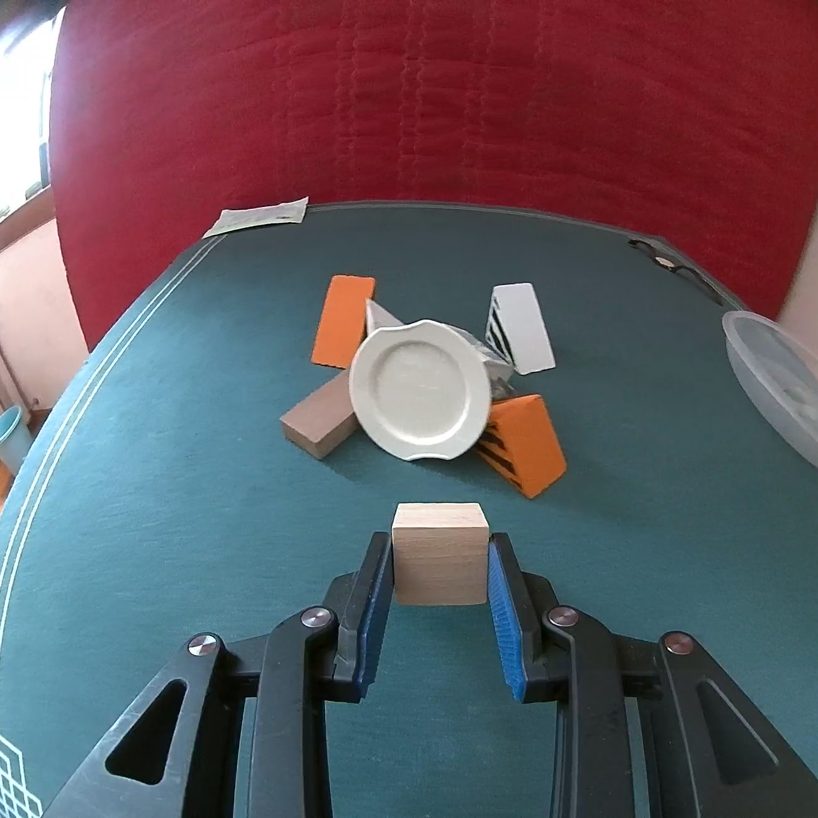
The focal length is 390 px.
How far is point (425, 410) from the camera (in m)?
0.174
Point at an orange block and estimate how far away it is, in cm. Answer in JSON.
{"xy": [341, 322], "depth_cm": 22.3}
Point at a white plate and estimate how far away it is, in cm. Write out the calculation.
Pixel: (418, 382)
Endpoints: (408, 324), (432, 457)
Size in the image = sqrt((432 - 408)^2 + (457 - 324)^2) = 135 px
Real size: about 6.0 cm
Distance = focal length * real size / size in the image = 390 * 6.0 / 135 = 17.3 cm
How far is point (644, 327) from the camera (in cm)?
30.7
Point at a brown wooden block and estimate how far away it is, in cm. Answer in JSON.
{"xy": [321, 421], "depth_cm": 17.7}
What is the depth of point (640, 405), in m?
0.229
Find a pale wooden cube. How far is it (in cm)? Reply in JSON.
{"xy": [440, 540], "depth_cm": 11.4}
